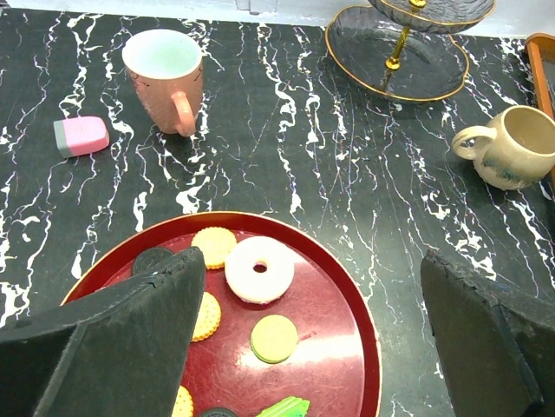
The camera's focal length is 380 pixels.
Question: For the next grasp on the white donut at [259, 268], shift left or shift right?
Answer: Left.

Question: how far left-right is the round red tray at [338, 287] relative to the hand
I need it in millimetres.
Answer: 25 millimetres to the right.

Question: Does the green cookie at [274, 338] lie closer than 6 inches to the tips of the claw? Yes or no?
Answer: No.

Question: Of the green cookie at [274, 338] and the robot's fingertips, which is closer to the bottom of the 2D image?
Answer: The green cookie at [274, 338].

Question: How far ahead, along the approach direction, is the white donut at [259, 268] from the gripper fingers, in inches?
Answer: ~4.9 inches.

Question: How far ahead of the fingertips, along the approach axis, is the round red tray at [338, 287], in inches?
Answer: ~4.6 inches.

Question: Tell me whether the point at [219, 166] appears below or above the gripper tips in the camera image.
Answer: Above.

